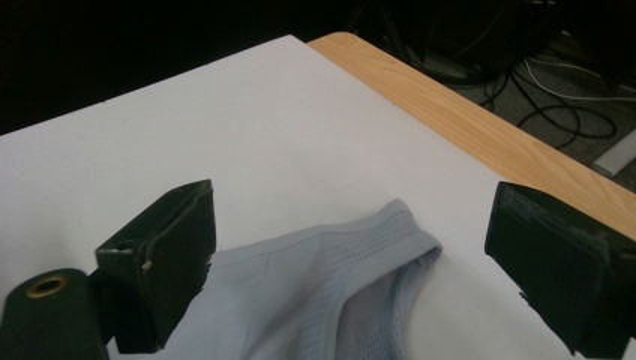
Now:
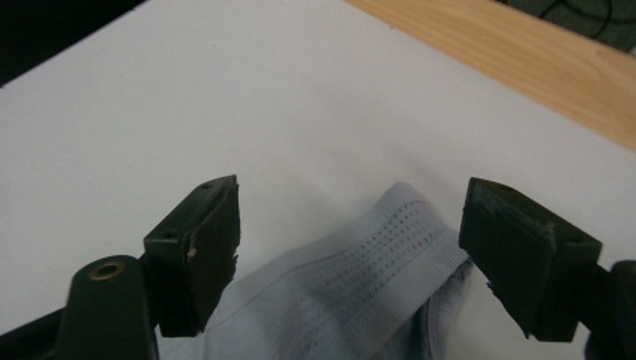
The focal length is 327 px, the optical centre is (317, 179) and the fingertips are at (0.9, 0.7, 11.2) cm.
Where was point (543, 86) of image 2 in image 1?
[495, 159]
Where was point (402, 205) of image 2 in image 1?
[397, 211]
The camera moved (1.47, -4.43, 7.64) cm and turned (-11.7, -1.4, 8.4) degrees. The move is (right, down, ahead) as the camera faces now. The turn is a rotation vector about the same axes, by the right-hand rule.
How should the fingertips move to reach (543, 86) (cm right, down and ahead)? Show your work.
Match in image 1: (495, 159)
Lens distortion: small
Corrected for the turn = (495, 159) rotated by (11.7, 1.4, -8.4) degrees = (503, 61)
Parallax in x = 503 − 543 = -40 px
Pixels from centre = 503 − 317 = 186 px
Depth = (focal length × move right − pixels from centre × move ahead) ÷ parallax = (327 × 1.47 − 186 × 7.64) ÷ (-40) = (480.69 − 1421.04) ÷ (-40) = -940.35 ÷ (-40) = 23.5 cm
Right of the camera ≈ 16.4 cm
Down from the camera ≈ -6.8 cm
Offset = (right, down, depth) − fingertips = (16.4, -6.8, 23.5) − (0.9, 0.7, 11.2) = (15.5, -7.5, 12.3) cm
Is that point where the fingertips would close? no
